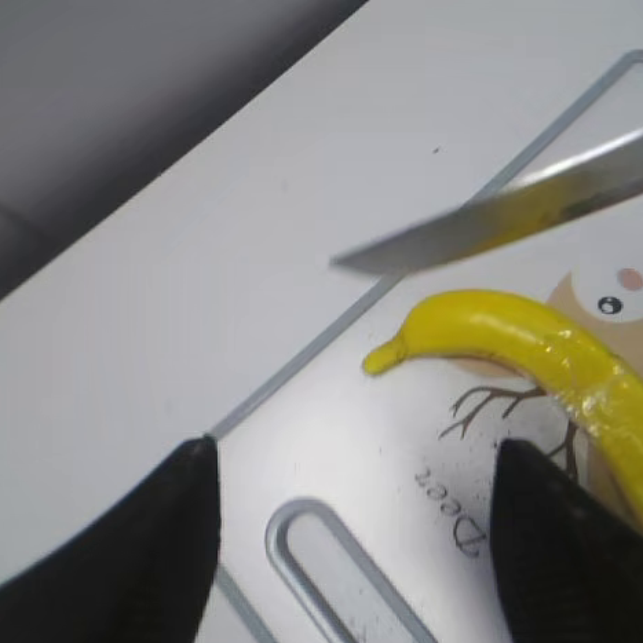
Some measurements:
Query: Would you need to slide right to line up with the banana?
Result: yep
Query: Tool tip moves 10 centimeters along its heading. Still short of the banana afterwards?
Result: yep
